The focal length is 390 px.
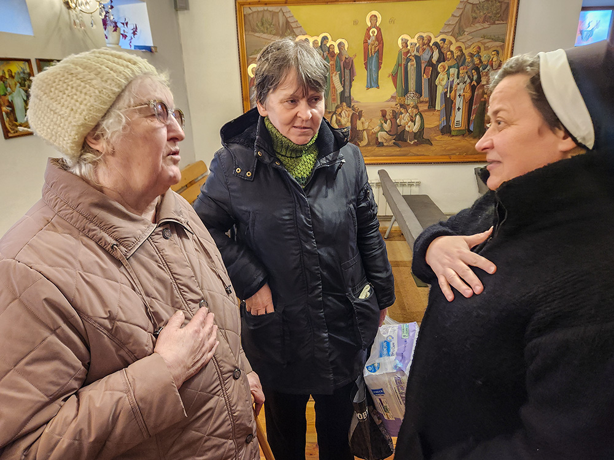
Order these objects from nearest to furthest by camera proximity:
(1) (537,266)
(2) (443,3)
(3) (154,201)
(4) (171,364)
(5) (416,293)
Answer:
1. (1) (537,266)
2. (4) (171,364)
3. (3) (154,201)
4. (5) (416,293)
5. (2) (443,3)

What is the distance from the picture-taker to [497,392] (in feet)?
2.71

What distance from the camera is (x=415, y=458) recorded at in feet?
3.42

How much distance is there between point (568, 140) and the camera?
2.39ft

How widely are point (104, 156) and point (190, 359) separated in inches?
21.2

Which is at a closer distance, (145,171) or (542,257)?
(542,257)

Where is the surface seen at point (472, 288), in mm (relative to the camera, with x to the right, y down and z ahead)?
(362, 128, 848)

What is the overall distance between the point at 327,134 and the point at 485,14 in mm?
4077

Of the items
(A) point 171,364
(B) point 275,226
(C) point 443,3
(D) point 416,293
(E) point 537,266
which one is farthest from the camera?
(C) point 443,3

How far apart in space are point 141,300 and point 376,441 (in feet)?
3.91

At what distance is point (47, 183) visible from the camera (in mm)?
924

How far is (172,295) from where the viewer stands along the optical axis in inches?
39.3

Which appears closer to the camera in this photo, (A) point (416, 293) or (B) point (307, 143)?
(B) point (307, 143)

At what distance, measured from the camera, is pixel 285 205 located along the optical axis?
1.39 meters

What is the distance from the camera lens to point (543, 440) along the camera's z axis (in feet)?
2.31

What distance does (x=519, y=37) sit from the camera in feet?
14.8

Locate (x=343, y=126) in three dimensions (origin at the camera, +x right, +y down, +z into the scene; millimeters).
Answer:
(462, -1315, 4895)

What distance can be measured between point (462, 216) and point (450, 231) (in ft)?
0.25

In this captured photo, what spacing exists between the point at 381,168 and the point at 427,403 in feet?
14.1

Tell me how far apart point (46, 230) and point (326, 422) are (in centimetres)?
136

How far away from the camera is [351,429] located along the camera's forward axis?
5.32 ft

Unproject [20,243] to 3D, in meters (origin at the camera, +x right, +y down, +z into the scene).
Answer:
(-0.60, 0.03, 0.81)

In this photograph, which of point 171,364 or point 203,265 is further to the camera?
point 203,265
